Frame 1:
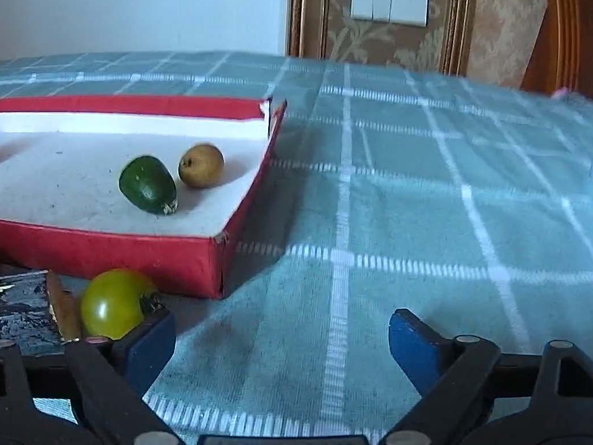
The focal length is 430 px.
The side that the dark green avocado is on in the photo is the left.
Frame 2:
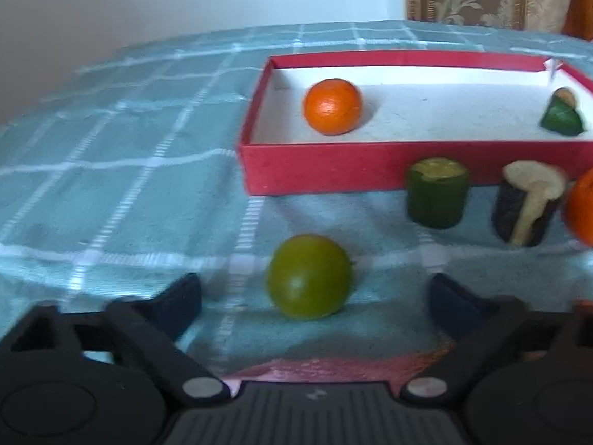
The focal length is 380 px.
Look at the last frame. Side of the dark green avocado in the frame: right.
